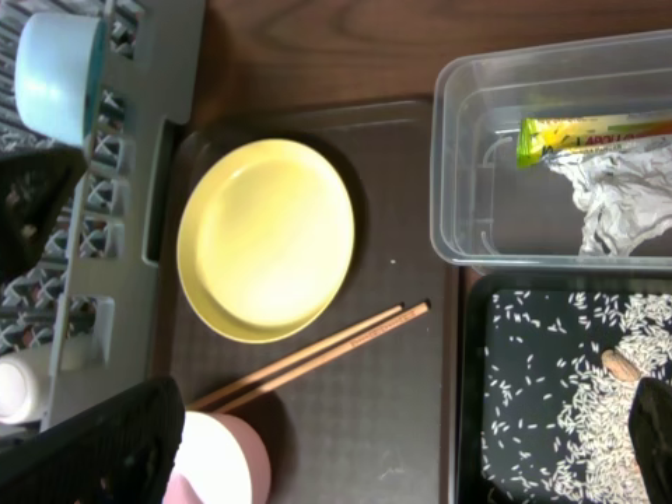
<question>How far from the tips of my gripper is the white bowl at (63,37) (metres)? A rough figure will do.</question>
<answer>approx. 0.43 metres</answer>
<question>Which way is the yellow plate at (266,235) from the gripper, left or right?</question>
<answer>left</answer>
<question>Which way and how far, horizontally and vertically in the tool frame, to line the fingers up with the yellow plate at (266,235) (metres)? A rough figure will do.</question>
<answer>0.13 metres left / 0.09 metres down</answer>
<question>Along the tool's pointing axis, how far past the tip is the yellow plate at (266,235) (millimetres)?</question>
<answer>approx. 321 millimetres</answer>
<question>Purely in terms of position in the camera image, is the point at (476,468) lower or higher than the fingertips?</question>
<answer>lower</answer>
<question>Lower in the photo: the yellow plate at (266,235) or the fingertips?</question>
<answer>the fingertips</answer>
